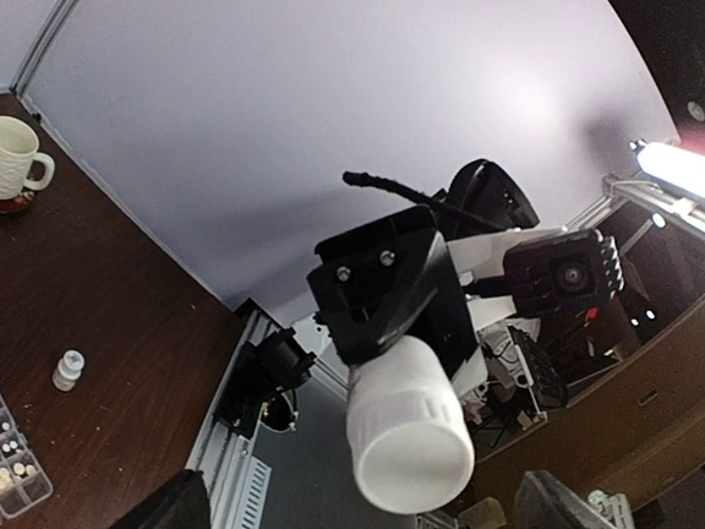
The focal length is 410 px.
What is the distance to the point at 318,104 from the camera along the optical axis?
2.218 feet

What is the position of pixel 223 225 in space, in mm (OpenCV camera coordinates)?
(-249, -76, 770)

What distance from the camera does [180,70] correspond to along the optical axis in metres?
0.653

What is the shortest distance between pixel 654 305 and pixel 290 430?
428.0cm

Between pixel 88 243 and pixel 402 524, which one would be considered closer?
pixel 88 243

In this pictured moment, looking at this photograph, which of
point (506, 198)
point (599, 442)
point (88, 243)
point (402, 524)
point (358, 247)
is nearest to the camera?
point (358, 247)

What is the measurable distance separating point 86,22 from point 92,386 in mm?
687

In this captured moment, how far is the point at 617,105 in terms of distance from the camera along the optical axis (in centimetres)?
63.8

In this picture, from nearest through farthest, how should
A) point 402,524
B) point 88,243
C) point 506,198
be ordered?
1. point 506,198
2. point 88,243
3. point 402,524

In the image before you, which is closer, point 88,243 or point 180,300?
point 88,243

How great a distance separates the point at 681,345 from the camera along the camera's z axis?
2.174 metres

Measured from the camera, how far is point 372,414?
0.314 feet

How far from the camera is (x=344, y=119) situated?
0.685 metres

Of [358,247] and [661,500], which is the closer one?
[358,247]

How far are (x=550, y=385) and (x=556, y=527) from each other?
0.762 m

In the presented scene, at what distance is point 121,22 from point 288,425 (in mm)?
811

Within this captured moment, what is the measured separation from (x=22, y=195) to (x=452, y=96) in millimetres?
721

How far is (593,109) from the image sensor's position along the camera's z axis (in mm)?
647

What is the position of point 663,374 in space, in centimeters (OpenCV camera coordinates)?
(209.5, 71.0, 215.4)

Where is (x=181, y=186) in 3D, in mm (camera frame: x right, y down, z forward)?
(-328, -152, 740)

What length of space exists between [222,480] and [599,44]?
37.31 inches

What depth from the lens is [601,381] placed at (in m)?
2.520

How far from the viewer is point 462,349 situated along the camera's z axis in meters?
0.183
